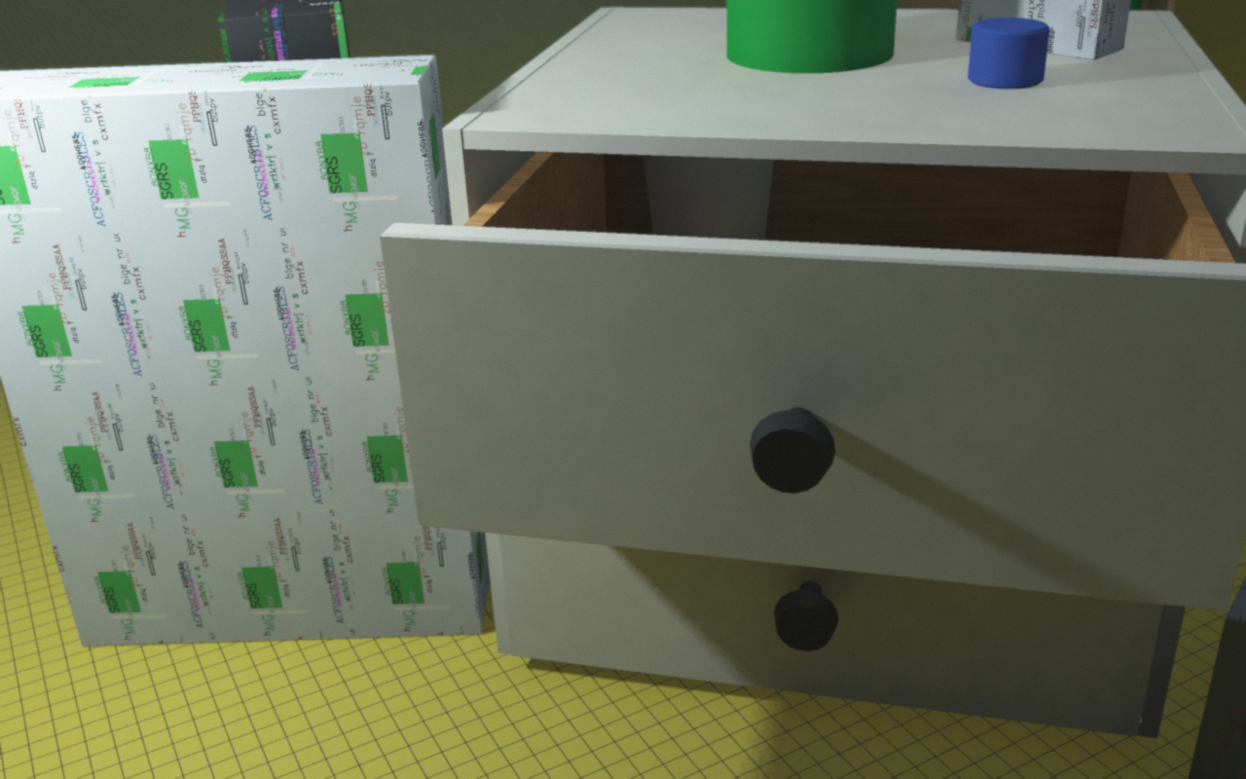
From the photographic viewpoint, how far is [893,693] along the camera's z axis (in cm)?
56.4

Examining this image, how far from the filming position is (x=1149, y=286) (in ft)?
1.21

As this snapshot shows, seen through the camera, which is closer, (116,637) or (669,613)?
(669,613)

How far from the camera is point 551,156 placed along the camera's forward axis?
57.7 centimetres

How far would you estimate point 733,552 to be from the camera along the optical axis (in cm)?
44.9

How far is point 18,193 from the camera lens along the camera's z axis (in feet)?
1.73

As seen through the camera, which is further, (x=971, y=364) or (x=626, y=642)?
(x=626, y=642)

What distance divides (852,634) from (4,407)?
652 mm

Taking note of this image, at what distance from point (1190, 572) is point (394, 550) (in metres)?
0.37

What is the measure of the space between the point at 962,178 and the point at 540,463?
304 mm

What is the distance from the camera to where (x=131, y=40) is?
208.8 cm

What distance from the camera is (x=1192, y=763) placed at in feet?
1.66

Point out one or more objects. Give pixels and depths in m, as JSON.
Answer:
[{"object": "box", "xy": [224, 347], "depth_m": 0.562}]

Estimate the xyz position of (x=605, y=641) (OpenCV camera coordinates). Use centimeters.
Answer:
(-0.8, 12.1, 59.0)

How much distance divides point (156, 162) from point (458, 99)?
1156mm

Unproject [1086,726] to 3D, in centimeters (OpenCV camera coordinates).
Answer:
(20.6, 15.0, 54.7)

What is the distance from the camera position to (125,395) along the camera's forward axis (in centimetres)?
57.4

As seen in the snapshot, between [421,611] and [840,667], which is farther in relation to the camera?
[421,611]
